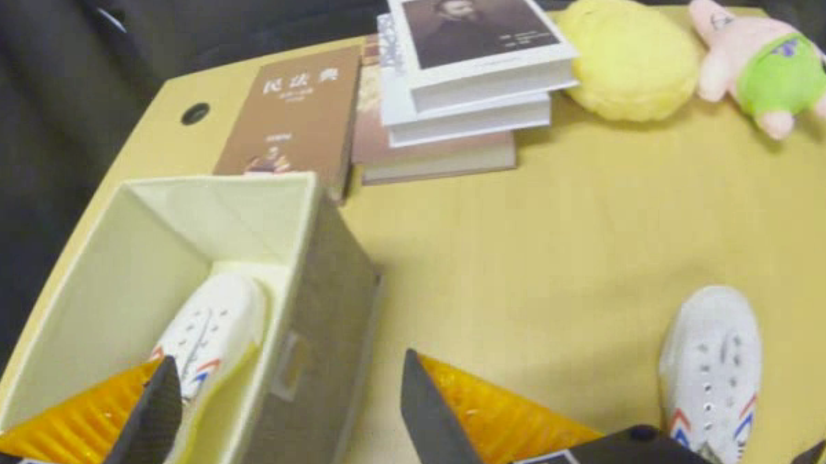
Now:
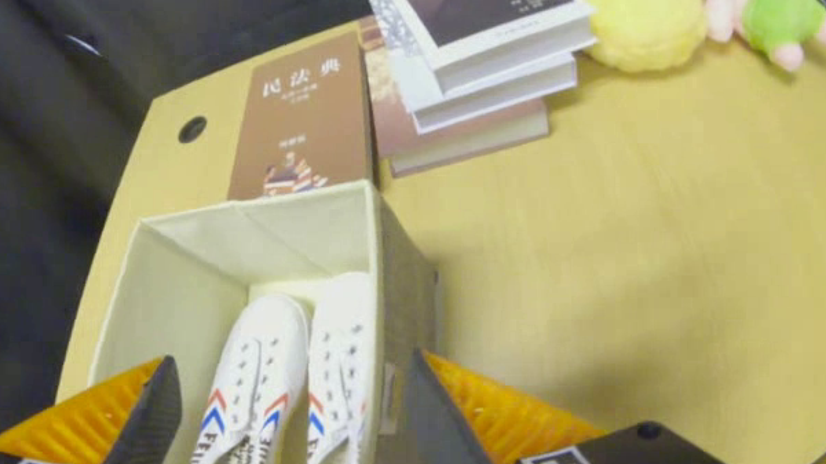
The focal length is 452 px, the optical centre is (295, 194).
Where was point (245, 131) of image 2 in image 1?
[240, 122]
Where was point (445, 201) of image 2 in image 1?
[402, 213]
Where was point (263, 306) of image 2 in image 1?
[222, 281]
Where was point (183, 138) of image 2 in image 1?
[185, 121]
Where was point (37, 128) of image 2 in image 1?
[52, 92]
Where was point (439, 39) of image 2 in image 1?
[424, 62]
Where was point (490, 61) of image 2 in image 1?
[467, 89]
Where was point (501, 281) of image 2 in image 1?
[435, 291]
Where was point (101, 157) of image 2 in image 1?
[106, 127]
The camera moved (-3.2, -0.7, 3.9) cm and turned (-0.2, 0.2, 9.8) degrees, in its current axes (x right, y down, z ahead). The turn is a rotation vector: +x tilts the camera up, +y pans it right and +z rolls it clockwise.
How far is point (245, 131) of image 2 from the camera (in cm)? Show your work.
In image 1: (240, 122)
Lens distortion: too large to triangulate
Estimated depth ≈ 56.3 cm
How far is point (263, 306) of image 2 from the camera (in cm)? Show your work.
In image 1: (222, 281)
Lens distortion: too large to triangulate
Estimated depth ≈ 38.2 cm
